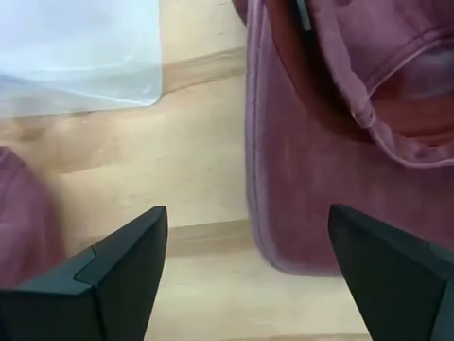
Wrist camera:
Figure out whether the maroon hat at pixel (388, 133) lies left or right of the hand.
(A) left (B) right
B
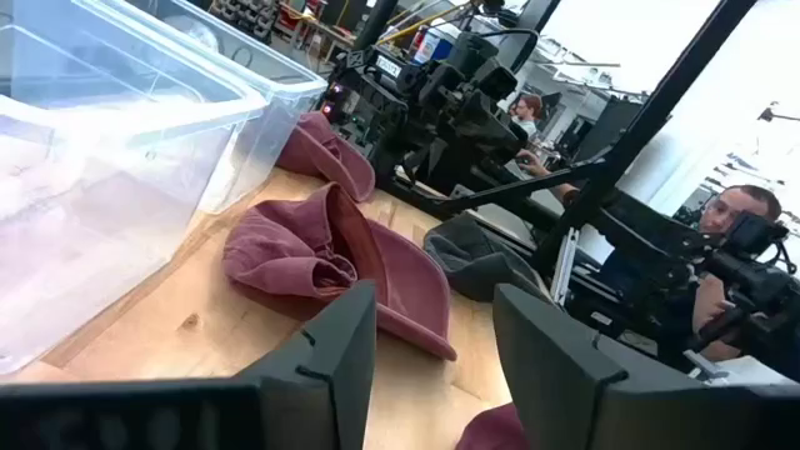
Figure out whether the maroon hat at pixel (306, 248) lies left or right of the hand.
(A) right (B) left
B
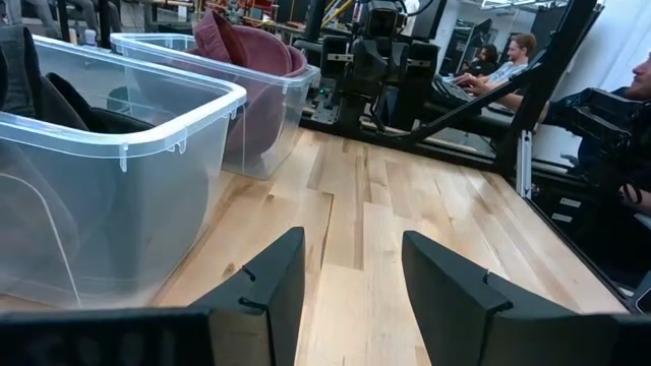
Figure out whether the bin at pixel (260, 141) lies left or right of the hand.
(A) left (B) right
A
